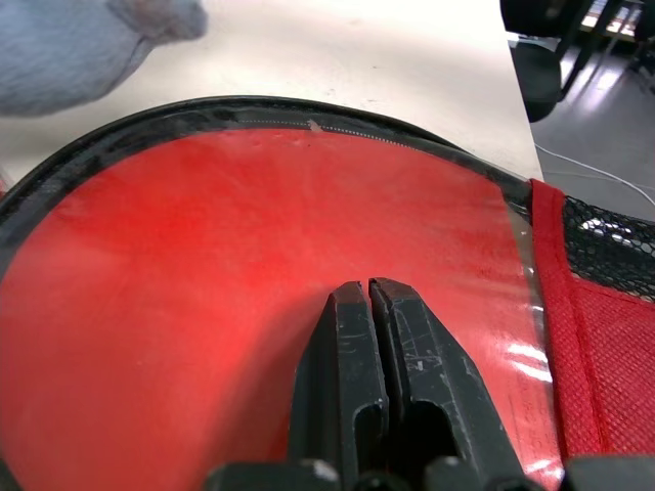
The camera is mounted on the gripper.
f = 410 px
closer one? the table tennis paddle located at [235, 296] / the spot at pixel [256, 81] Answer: table tennis paddle located at [235, 296]
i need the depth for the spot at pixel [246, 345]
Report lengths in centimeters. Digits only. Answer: 9.9
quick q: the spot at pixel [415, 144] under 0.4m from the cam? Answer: Yes
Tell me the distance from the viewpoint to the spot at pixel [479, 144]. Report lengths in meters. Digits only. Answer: 0.197
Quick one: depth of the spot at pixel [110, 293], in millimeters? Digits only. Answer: 103
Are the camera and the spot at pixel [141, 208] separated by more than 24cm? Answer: No
